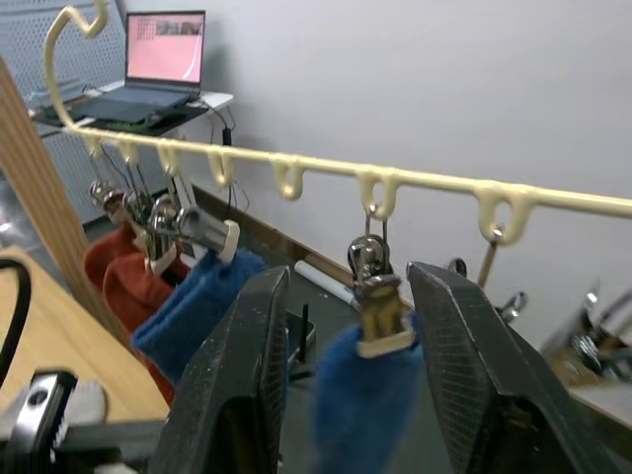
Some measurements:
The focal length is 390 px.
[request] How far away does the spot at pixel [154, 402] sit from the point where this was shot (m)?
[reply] Roughly 0.339 m
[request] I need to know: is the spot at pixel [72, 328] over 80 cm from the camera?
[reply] No
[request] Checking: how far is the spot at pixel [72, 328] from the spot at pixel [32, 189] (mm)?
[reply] Roughly 181 mm
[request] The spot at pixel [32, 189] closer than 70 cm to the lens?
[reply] Yes
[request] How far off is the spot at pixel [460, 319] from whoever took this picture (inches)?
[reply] Roughly 2.9 in
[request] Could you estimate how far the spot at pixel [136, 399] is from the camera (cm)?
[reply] Roughly 34.1 cm
